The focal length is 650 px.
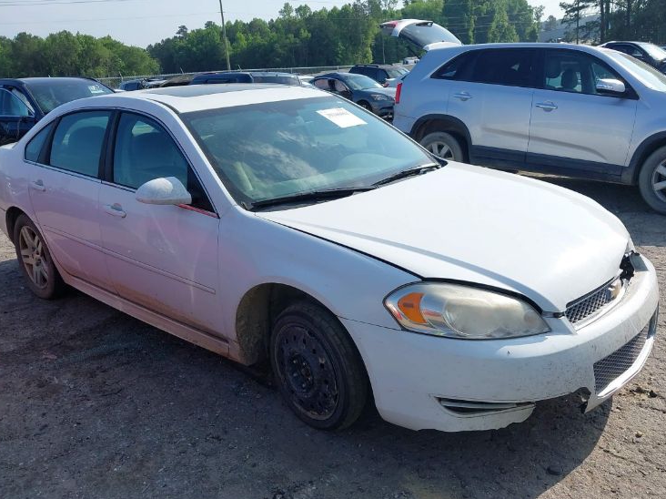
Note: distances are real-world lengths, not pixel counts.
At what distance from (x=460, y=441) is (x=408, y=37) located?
10278 mm

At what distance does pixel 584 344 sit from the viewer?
2.62 metres

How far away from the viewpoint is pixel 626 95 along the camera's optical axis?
6.79 meters

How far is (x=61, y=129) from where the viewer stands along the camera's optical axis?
4698 millimetres

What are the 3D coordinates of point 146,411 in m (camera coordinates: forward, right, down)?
(3.48, -0.99, 0.86)

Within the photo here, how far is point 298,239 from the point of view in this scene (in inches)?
117

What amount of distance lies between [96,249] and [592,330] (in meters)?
3.02

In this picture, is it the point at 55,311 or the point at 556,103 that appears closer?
the point at 55,311

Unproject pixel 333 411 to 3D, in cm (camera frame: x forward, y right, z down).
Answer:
(301, 0, 75)

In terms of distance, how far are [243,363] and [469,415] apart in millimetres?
1325

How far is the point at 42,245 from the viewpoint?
494 cm

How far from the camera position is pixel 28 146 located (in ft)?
16.3

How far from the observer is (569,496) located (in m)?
2.62

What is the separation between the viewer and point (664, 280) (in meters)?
4.87

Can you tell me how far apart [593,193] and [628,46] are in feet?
34.0

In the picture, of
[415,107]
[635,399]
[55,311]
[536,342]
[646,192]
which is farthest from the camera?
[415,107]

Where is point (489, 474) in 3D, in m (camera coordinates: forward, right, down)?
(2.79, 0.68, 0.97)

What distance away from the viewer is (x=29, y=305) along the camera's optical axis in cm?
517

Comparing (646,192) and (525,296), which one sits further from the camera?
(646,192)

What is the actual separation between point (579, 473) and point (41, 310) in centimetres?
405

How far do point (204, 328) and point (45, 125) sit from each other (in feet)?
7.70

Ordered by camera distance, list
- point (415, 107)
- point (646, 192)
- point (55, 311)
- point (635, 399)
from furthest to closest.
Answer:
1. point (415, 107)
2. point (646, 192)
3. point (55, 311)
4. point (635, 399)
